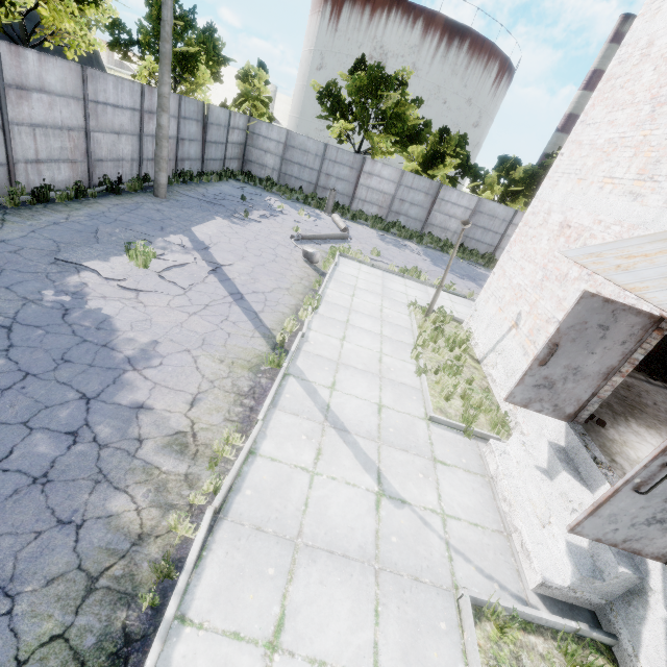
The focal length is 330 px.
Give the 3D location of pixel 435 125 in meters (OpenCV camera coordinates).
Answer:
(23.14, -47.34, 75.94)

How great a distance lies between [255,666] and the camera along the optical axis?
2.99 m

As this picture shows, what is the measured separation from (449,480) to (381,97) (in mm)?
24960

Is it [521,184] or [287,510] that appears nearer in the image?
[287,510]

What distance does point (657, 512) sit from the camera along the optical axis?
136 inches

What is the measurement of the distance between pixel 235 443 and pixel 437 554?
10.2 feet

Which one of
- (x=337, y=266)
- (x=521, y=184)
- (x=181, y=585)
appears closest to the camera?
(x=181, y=585)

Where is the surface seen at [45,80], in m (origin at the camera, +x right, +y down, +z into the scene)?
(-8.28, -7.26, 9.58)

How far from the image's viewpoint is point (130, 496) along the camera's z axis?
3.87 m

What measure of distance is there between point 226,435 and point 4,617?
8.25ft

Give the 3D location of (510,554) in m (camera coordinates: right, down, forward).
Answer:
(2.48, 3.11, 4.69)

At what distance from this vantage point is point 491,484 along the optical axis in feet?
18.8

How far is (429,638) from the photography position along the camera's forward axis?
356 centimetres

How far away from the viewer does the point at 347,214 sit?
23.7 m

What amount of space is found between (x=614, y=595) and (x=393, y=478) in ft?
9.66

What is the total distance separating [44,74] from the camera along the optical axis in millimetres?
9492

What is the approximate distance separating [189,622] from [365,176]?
25.9 metres

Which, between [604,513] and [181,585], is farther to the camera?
[604,513]

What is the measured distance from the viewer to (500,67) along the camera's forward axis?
75.2 m

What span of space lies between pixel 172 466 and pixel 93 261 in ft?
20.2

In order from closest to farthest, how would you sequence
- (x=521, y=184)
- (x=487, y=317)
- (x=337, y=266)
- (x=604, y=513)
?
(x=604, y=513), (x=487, y=317), (x=337, y=266), (x=521, y=184)

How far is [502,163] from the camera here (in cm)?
2683

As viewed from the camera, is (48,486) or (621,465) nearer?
(48,486)
